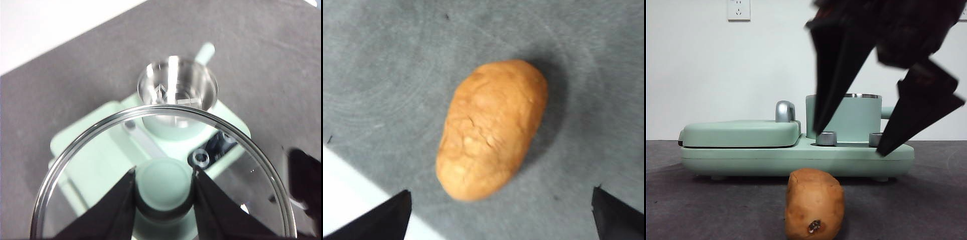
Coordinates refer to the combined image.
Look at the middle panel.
### Give me the width of the potato at 491,130, please.
(A) 50mm
(B) 109mm
(C) 236mm
(D) 23mm
A

### Actual length of the potato at 491,130, please.
(A) 45mm
(B) 85mm
B

### Find the distance between the potato at 491,130 and the camera.
(A) 38mm
(B) 157mm
(C) 61mm
(D) 98mm
B

